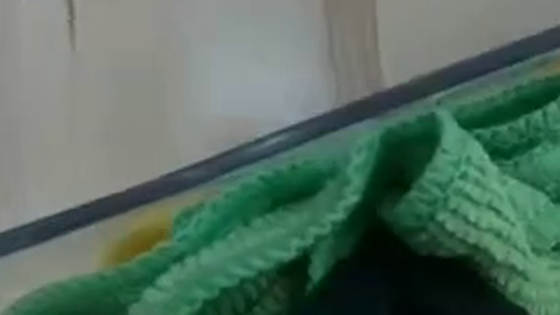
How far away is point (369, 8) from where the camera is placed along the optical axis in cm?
15.2

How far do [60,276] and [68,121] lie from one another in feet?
0.14

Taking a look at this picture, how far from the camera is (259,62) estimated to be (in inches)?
6.26

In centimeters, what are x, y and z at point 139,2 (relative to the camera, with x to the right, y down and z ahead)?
(-3.5, -3.9, 16.4)

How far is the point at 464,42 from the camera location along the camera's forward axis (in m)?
0.15

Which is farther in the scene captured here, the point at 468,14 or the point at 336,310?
the point at 468,14

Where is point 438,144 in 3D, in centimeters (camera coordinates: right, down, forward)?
(2.3, -0.2, 9.1)

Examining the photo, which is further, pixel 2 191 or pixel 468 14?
pixel 2 191

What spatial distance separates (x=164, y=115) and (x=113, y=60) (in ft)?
0.06

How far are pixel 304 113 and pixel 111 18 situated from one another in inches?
2.15

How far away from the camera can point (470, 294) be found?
79mm

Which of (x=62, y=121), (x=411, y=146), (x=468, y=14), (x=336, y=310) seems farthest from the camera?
(x=62, y=121)

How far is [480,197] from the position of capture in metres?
0.09

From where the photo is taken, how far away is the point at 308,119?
158mm

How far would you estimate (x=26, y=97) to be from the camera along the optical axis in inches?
6.81

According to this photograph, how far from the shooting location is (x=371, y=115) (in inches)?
6.07

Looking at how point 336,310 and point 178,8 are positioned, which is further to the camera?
point 178,8

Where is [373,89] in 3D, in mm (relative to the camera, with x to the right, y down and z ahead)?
(23, -16, 154)

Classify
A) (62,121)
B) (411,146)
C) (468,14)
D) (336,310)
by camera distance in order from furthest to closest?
(62,121), (468,14), (411,146), (336,310)

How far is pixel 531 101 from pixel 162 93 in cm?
9.2

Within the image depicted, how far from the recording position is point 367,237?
0.10 meters

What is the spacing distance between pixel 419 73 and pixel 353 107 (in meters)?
0.02
